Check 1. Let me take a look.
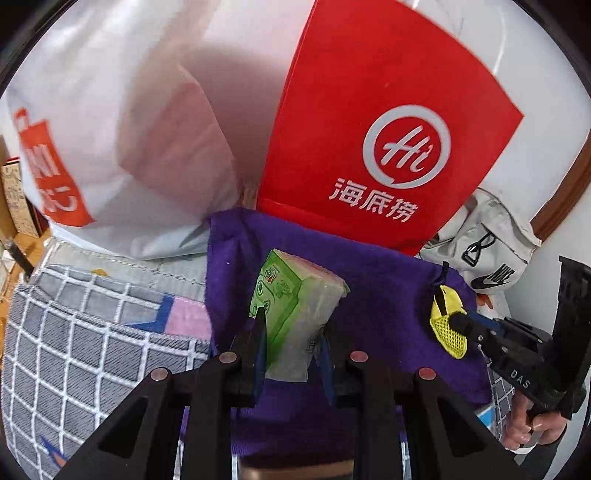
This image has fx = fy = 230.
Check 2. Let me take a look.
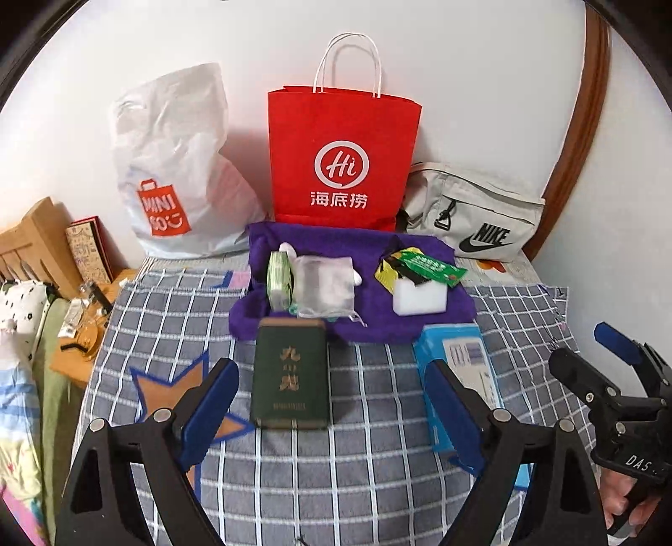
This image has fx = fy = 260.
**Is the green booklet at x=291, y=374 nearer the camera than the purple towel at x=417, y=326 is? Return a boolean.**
True

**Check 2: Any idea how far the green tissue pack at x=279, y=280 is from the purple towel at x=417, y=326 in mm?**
197 millimetres

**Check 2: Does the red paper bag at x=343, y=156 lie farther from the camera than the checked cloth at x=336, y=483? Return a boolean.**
True

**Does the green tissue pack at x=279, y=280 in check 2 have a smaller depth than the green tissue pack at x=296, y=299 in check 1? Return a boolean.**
False

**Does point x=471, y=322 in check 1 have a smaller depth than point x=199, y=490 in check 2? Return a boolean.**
True

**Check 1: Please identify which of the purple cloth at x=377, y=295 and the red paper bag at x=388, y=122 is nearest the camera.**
The red paper bag

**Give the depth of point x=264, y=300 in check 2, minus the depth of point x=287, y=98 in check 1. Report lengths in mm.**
218 millimetres

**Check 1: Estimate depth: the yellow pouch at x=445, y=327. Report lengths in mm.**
180 millimetres

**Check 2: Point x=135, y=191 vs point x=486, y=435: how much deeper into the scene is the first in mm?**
228 millimetres

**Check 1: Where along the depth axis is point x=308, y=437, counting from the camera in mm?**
142 millimetres

